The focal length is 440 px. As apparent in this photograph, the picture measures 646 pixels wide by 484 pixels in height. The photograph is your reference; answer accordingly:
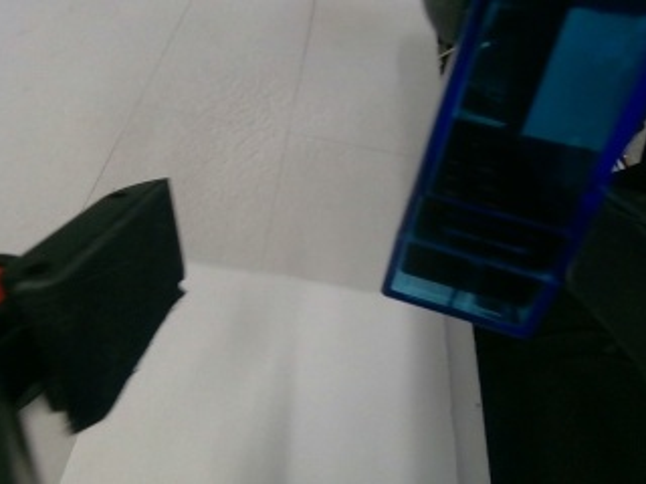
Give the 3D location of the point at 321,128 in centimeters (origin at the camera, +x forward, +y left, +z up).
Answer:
(28.1, 0.0, 7.3)

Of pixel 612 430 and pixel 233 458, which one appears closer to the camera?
pixel 233 458

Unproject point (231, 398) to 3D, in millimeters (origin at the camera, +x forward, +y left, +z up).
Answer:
(182, 38, -64)

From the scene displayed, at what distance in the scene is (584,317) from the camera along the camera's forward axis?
21.4 cm

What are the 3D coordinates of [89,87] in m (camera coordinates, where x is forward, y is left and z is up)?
(0.270, 0.139, 0.093)

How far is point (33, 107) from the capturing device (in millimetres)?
254

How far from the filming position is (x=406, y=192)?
0.262 metres

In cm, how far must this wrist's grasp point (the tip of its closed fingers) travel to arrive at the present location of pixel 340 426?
11.1

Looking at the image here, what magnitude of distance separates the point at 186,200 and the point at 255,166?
0.044m

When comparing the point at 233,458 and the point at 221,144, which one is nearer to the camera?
the point at 233,458

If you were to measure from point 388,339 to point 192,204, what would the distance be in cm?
12.2

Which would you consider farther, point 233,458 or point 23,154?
point 23,154

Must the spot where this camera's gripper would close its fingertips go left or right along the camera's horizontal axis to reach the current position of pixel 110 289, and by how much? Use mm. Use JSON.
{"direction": "left", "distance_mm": 45}

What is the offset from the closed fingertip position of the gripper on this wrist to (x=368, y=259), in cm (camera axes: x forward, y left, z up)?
(12.4, -1.3, -1.4)

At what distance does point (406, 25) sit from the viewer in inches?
14.63

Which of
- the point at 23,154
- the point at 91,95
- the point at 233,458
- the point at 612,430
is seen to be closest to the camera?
the point at 233,458

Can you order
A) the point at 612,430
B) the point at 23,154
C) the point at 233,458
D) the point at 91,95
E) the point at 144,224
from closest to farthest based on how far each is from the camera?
the point at 144,224 < the point at 233,458 < the point at 612,430 < the point at 23,154 < the point at 91,95

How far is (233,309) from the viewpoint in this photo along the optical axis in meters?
0.204

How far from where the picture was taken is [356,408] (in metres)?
0.187

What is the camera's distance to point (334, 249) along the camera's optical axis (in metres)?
0.231

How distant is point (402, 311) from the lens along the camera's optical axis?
216 mm

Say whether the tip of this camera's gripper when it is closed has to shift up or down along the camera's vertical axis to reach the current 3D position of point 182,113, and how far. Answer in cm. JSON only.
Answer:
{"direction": "up", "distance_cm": 7.3}

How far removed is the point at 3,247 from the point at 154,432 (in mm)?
112

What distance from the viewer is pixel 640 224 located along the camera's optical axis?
7.2cm

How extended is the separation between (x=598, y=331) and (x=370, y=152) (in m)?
0.161

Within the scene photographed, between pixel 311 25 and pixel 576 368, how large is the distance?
0.301 metres

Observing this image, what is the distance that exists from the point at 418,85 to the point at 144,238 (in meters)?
0.291
